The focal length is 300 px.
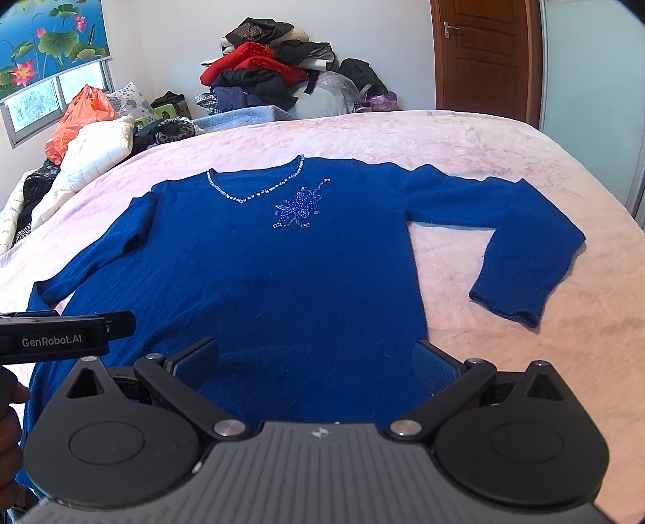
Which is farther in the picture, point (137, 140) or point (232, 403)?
point (137, 140)

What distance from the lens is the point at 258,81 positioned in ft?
5.00

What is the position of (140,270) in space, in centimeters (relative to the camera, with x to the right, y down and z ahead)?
(-21.5, 0.3, 31.6)

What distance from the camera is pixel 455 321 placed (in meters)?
0.21

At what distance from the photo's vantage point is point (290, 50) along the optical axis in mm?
1580

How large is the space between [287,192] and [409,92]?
2.18m

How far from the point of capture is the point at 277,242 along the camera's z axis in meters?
0.32

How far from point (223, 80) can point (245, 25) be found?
48.2 centimetres

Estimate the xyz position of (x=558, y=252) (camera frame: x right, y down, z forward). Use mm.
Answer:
(245, -16, 235)

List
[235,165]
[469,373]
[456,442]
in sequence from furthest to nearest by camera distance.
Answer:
[235,165], [469,373], [456,442]

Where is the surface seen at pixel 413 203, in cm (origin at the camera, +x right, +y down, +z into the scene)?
(11.1, -7.6, 33.6)

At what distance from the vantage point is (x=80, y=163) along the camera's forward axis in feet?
2.27

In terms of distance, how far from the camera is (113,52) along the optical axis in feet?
5.49

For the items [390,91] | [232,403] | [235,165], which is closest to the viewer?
[232,403]

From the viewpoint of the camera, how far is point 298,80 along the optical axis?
1700 mm

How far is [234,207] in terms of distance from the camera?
39.8cm

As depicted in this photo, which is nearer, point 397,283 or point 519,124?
point 397,283

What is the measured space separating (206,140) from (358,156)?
0.48 m

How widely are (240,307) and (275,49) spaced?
1.98 metres

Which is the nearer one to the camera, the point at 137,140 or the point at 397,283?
the point at 397,283

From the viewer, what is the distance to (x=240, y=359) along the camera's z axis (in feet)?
0.68

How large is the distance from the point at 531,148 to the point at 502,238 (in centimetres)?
37.2

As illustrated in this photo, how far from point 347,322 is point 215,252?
177mm
